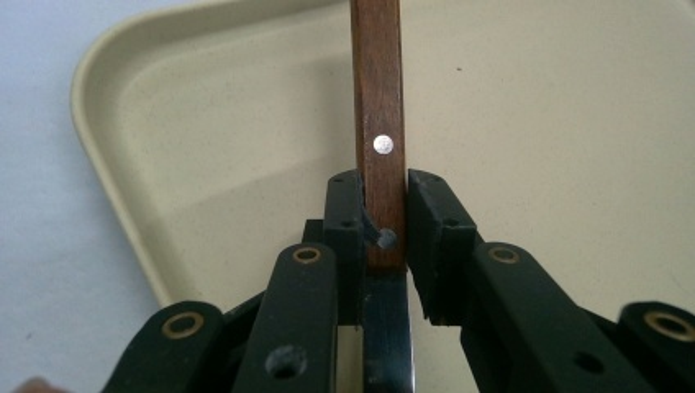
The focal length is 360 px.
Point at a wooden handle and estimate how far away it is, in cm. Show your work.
Position in the image: (377, 71)
Endpoints: (355, 137), (403, 135)
Size in the image = √((403 − 355)² + (137 − 135)²) = 48 px
Real size ≈ 1.3 cm
Depth = focal length × real size / size in the image = 360 × 1.3 / 48 = 9.8 cm
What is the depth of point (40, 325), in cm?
9.2
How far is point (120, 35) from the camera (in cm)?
10.7
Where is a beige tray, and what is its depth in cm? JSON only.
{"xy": [551, 82], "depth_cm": 18.2}
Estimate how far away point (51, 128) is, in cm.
10.7
